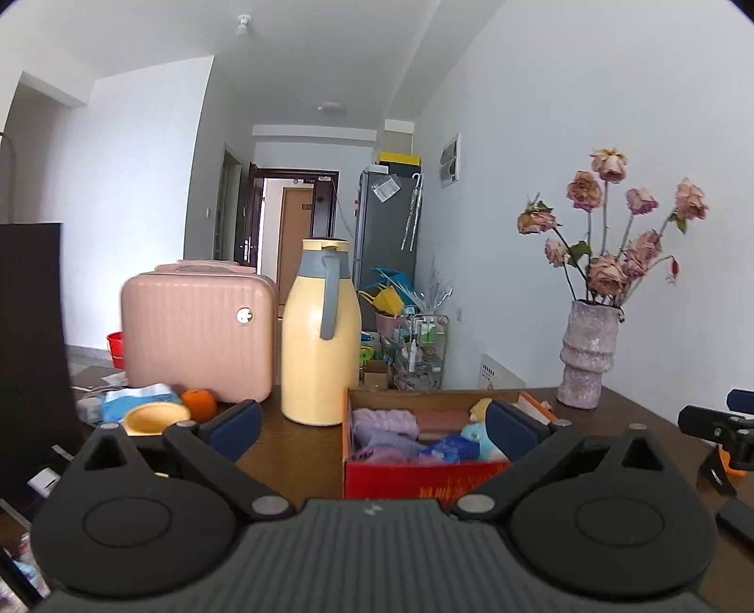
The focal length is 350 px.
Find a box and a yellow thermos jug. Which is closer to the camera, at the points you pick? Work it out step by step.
Box: pixel (448, 482), depth ≈ 37.1 cm
Yellow thermos jug: pixel (323, 313), depth ≈ 51.9 cm
Depths: 37.1 < 51.9
Closer to the camera: box
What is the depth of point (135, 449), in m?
0.068
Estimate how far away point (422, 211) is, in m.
3.105
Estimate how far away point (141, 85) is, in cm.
211.5
